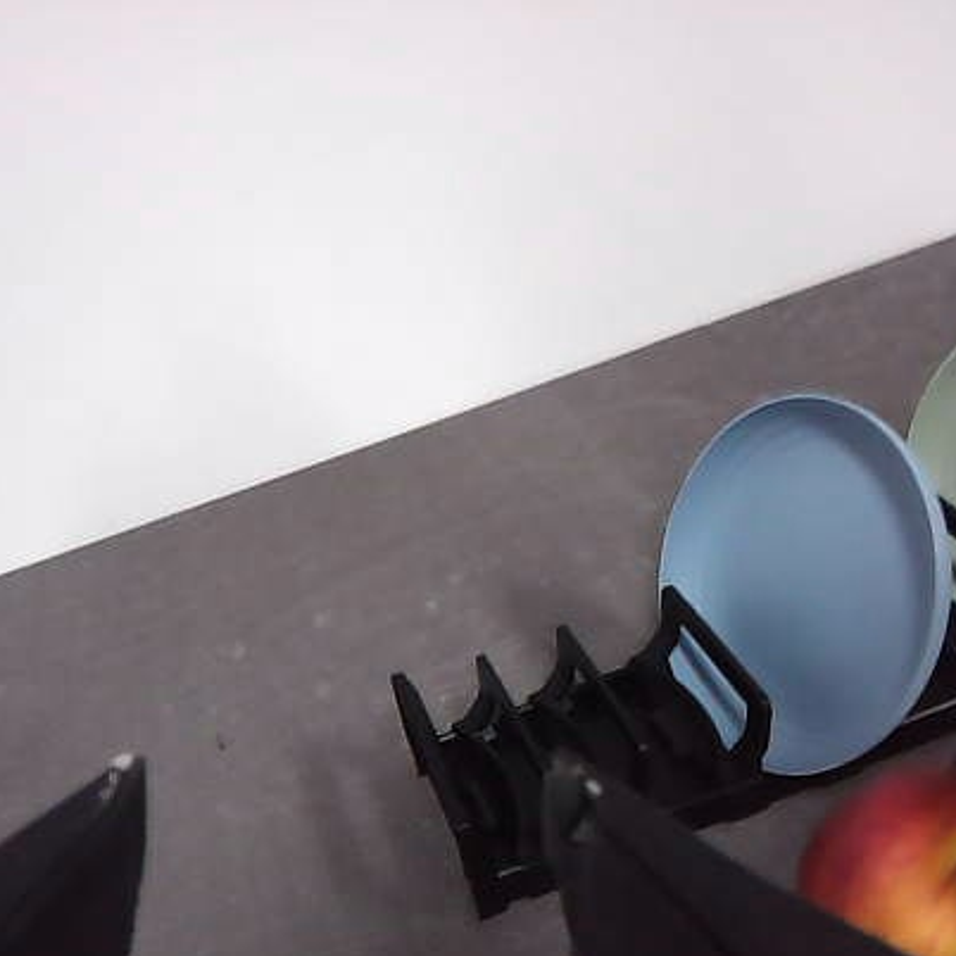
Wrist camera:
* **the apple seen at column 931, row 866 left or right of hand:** right
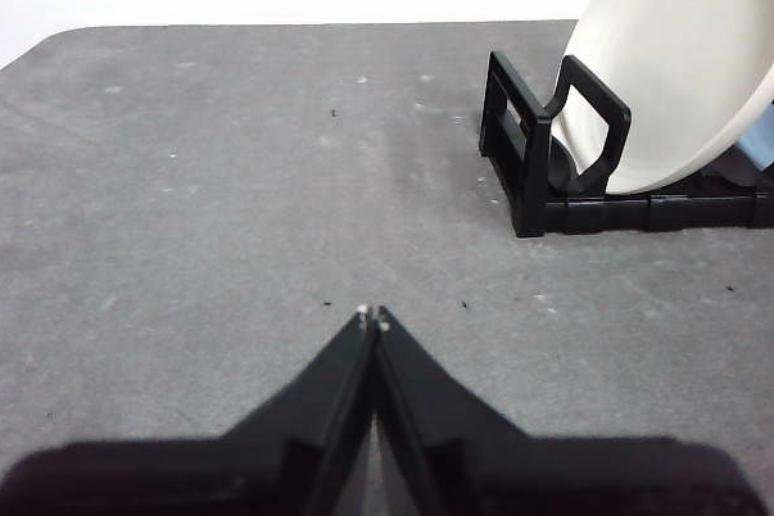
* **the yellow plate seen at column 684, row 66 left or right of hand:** right
